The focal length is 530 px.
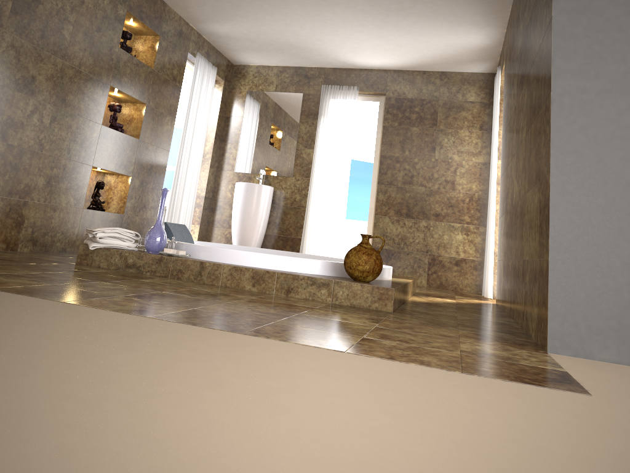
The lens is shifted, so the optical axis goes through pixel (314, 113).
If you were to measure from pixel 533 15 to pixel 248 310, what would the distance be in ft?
7.45

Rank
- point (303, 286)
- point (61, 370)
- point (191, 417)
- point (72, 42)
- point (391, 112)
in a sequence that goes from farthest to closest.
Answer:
point (391, 112)
point (72, 42)
point (303, 286)
point (61, 370)
point (191, 417)

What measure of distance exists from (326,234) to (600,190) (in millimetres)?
4282

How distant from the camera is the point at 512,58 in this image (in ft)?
13.9

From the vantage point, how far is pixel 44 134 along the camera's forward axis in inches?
155

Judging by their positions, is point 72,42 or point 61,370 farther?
point 72,42

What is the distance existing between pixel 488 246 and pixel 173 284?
3202 millimetres

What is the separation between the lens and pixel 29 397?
0.87 metres

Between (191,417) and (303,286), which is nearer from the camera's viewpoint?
(191,417)

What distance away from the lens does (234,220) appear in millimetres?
6148

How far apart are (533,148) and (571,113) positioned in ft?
1.78

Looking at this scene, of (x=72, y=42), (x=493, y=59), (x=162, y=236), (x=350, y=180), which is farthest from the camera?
(x=350, y=180)

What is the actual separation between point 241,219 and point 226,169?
0.88m

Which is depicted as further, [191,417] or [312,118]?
[312,118]

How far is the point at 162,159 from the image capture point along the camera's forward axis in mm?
5539

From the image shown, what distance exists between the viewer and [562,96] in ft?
7.59

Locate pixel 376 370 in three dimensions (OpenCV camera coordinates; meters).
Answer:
(0.16, 0.67, 1.39)

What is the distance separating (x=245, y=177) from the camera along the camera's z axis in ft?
21.9

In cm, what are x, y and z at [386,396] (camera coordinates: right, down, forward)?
(15, 61, 114)

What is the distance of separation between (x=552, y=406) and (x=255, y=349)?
29.6 inches

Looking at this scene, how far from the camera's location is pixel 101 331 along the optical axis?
4.77ft

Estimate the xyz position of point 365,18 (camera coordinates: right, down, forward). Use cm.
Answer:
(50, -94, 523)

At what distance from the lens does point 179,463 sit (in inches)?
27.4
